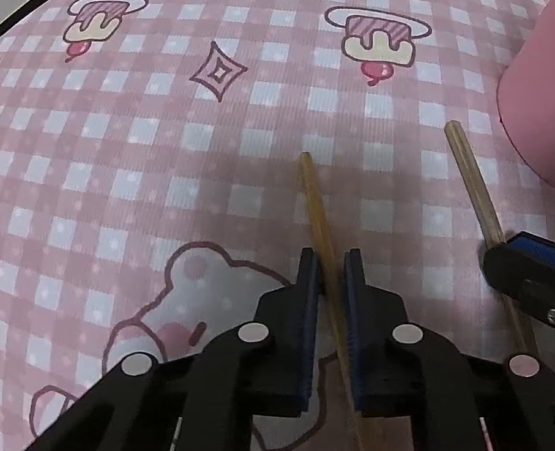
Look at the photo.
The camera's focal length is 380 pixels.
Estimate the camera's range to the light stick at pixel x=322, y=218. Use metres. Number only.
0.132
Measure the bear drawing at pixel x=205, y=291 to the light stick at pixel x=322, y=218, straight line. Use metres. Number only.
0.048
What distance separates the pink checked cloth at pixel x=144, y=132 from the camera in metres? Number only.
0.144
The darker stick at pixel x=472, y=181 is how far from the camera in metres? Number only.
0.137
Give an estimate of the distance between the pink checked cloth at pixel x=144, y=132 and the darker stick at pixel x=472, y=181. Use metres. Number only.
0.134
